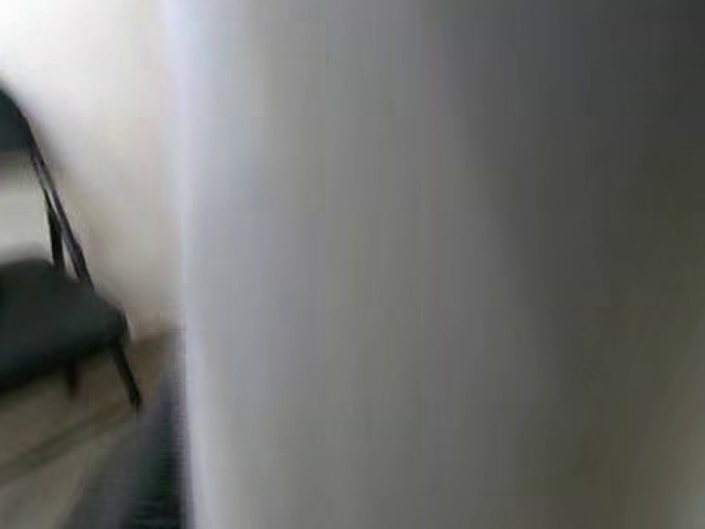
Compare the spot at pixel (15,316) with the leg seen at (474,283): which one is closer to the camera?
=> leg seen at (474,283)
For the log: distance between the spot at pixel (15,316) and the leg seen at (474,283) (cm)? Round it. Just the number.
=> 93
I want to know how far the spot at pixel (365,68) is from the camera. Answer in cm. Round it. Just the number.
=> 5
